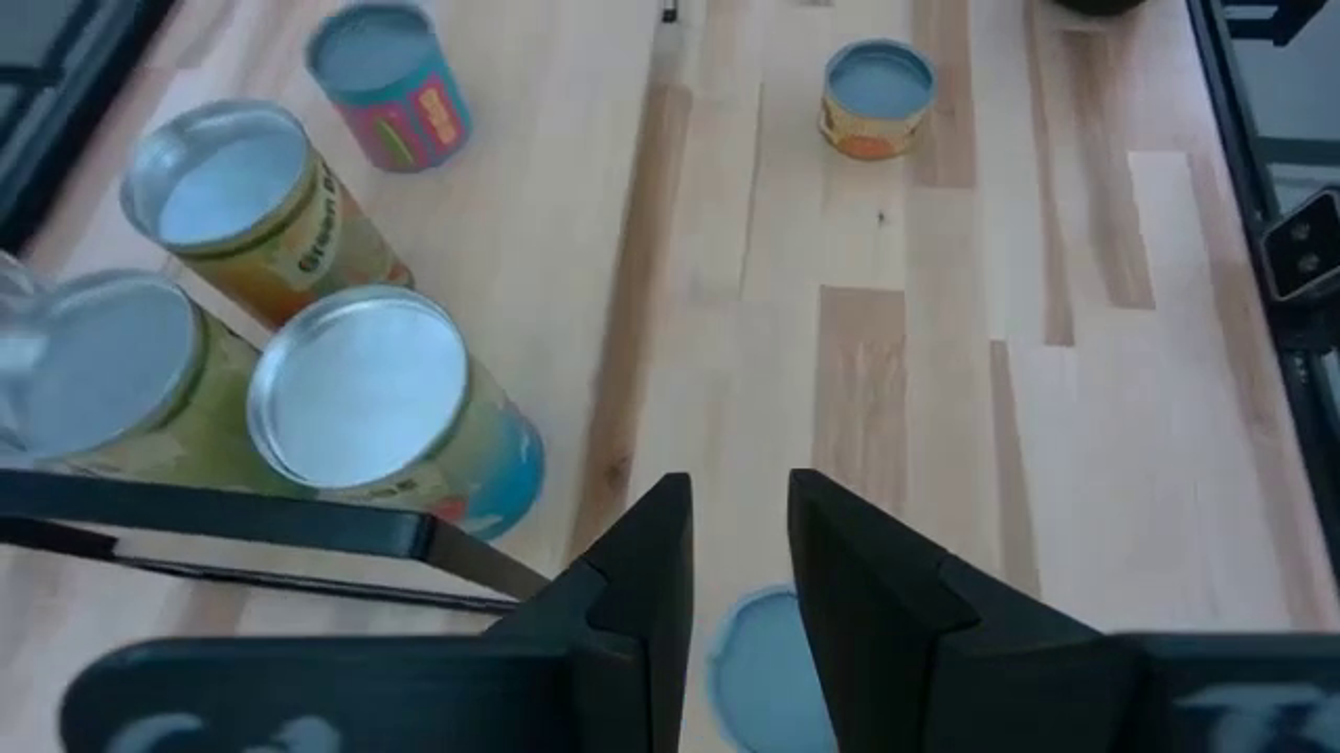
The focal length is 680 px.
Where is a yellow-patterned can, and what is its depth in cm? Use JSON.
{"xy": [882, 74], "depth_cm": 40.2}
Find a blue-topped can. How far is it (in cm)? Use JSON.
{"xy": [380, 70], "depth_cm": 33.5}
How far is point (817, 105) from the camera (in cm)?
43.3
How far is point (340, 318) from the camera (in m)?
0.22
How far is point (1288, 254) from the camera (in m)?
0.34
